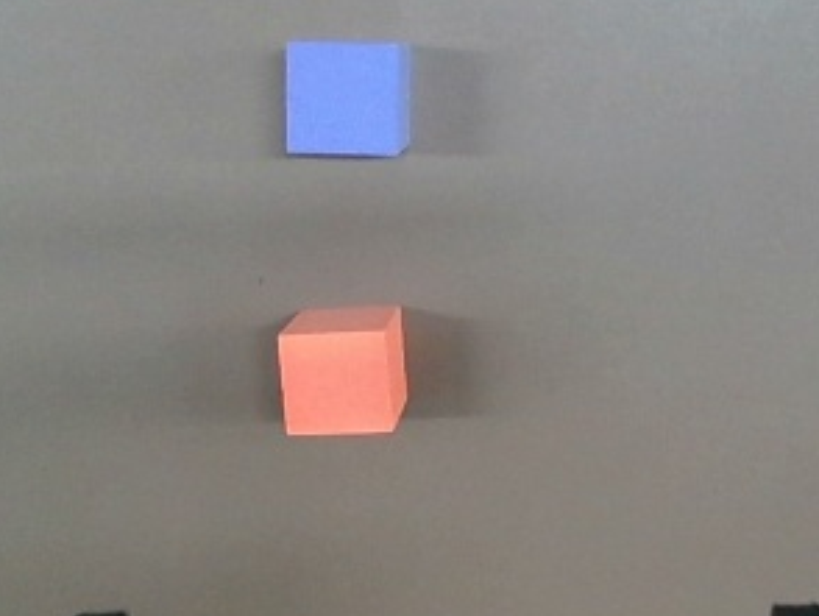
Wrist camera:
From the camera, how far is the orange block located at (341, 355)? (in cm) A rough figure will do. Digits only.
61
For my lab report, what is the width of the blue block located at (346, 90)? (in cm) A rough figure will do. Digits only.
7
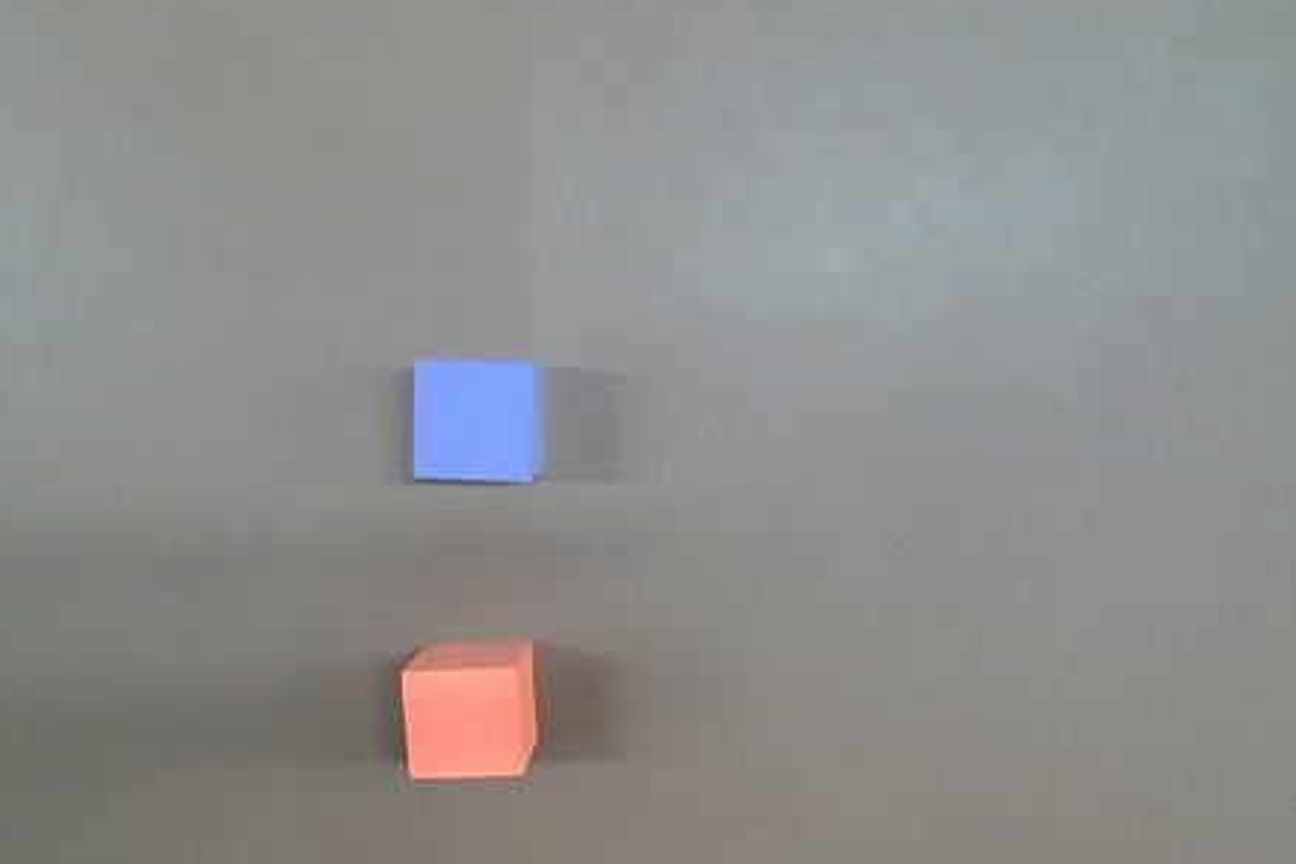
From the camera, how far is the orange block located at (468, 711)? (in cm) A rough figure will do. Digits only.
61
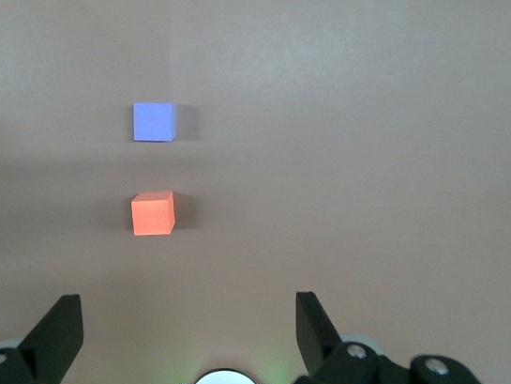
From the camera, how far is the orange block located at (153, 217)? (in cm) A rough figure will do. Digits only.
61
